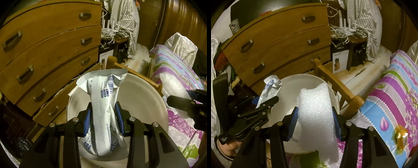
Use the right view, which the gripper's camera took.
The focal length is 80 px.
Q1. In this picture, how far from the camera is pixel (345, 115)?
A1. ~0.234 metres

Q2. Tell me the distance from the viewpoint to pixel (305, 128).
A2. ~0.099 metres

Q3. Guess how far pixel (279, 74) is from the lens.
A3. ~0.572 metres

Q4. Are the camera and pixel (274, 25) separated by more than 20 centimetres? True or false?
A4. true

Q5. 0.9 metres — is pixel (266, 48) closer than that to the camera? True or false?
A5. true

